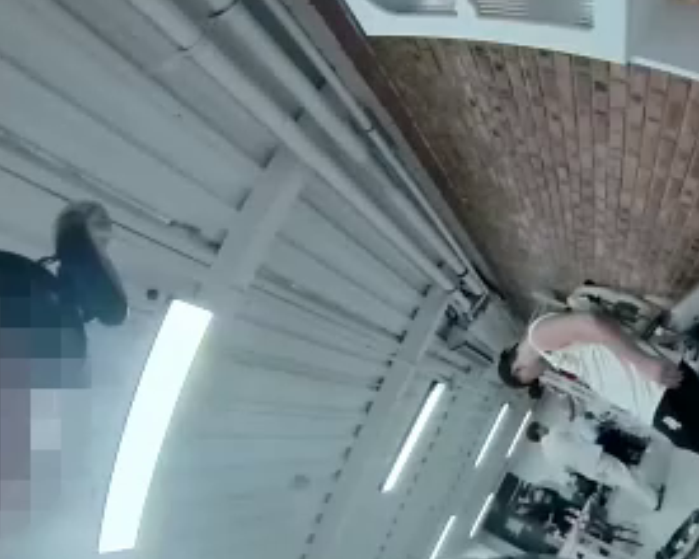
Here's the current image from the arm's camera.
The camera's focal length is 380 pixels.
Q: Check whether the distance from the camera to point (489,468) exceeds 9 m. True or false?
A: False.
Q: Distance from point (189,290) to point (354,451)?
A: 2.19 m.
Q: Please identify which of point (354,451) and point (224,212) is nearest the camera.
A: Point (224,212).
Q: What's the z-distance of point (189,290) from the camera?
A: 2.00 m.
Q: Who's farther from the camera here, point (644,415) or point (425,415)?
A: Point (425,415).
